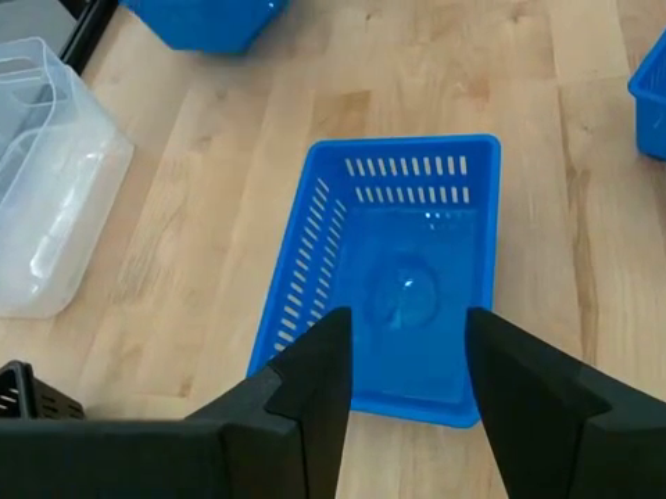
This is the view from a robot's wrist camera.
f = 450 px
Distance from the spot at pixel x=156, y=404 to the spot at pixel x=471, y=272? Give it in centimeters. -> 21.7 cm
What's the depth of the spot at pixel x=167, y=125 in this frame? Give it in centimeters. -> 42.8 cm
Under 38 cm from the camera, the spot at pixel x=656, y=287? (yes/no) -> yes
Which has more distance from the camera: the spot at pixel x=471, y=272 or the spot at pixel x=268, y=370? -> the spot at pixel x=471, y=272
What's the range from the camera to the spot at pixel x=312, y=345? Give it in centimeters. -> 8.4 cm
What's the depth to the spot at pixel x=308, y=230? Give it in centimeters. -> 26.6 cm
From the spot at pixel x=656, y=287, how far is the spot at pixel x=167, y=125? Give it in centimeters. -> 40.7 cm
How far does the camera sit from the spot at pixel x=156, y=404? Give it in centimeters. -> 29.7 cm
